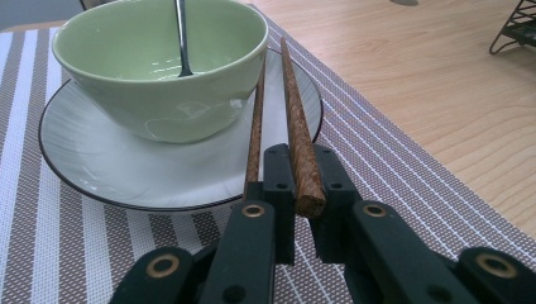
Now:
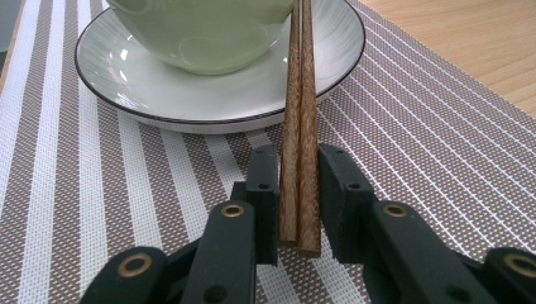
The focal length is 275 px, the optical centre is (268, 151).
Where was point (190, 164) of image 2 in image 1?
[152, 240]
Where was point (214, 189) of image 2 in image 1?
hidden
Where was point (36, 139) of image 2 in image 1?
out of view
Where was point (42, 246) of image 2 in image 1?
out of view
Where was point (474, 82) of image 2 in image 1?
[422, 151]
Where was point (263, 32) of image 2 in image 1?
[227, 110]
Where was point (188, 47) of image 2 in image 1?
[154, 126]
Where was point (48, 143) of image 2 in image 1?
[0, 218]
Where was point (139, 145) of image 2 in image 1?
[101, 219]
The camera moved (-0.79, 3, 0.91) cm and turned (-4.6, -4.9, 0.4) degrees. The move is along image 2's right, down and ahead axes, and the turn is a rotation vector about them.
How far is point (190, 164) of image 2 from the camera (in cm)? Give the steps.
Same point in image 1: (152, 240)
Lens distortion: small
Corrected for the turn = (152, 240) rotated by (4.6, 4.9, -0.4) degrees = (182, 215)
Shift in y = 215 − 164 = 51 px
Pixels from centre = 215 − 151 = 64 px
Depth = (focal length × move down − pixels from centre × move ahead) / shift = (275 × 3 − 64 × 0.91) / 51 = (825 − 58.24) / 51 = 766.76 / 51 = 15.0 cm
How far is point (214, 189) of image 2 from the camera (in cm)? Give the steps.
Same point in image 1: hidden, so can't triangulate
Depth by eye ≈ 13.8 cm
